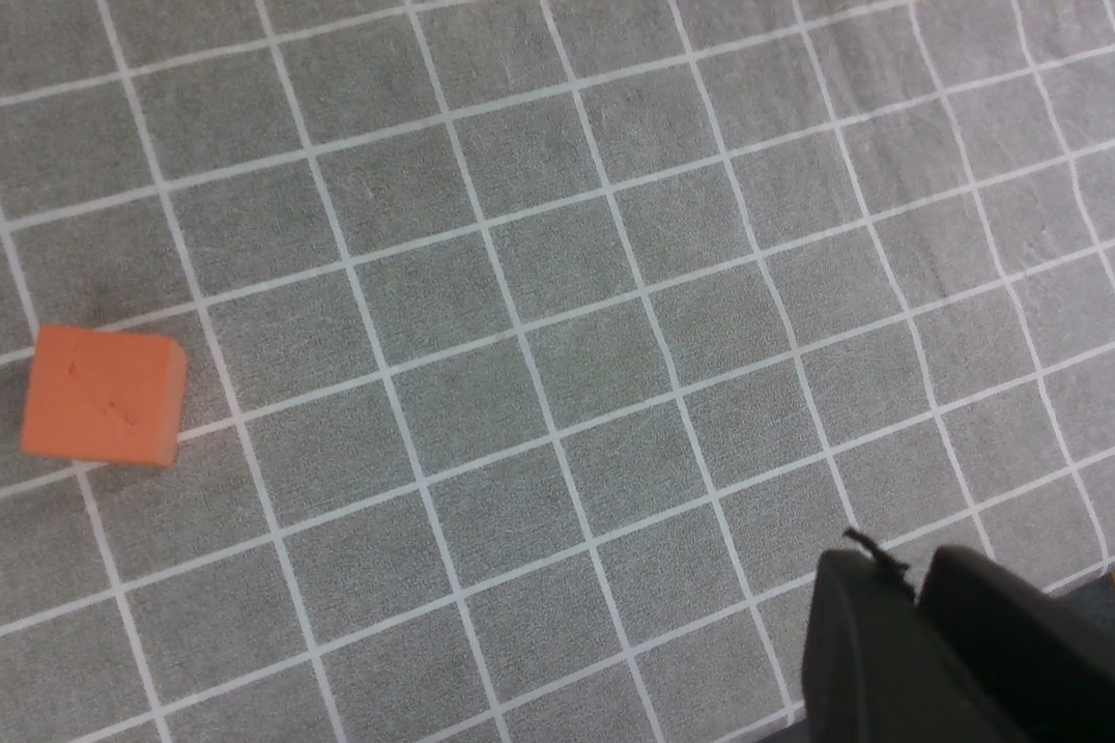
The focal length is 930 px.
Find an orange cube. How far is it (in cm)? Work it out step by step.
Position in the image: (103, 397)
Edges: (98, 461), (112, 332)
Apparent span = sqrt((112 - 98)^2 + (461 - 332)^2) = 130 px
True span ≈ 3.6 cm
Distance = focal length * true span / apparent span = 930 * 3.6 / 130 = 25.8 cm
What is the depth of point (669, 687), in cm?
33.2
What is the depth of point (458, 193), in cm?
33.3
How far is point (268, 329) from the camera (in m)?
0.311
